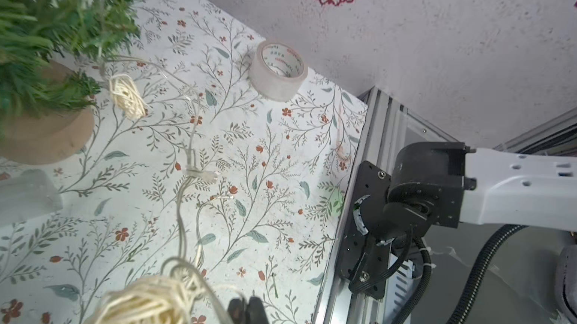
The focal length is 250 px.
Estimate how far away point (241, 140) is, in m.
0.38
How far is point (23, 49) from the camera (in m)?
0.15
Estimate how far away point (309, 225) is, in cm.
35.6
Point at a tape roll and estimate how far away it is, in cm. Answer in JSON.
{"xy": [267, 78], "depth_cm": 41.7}
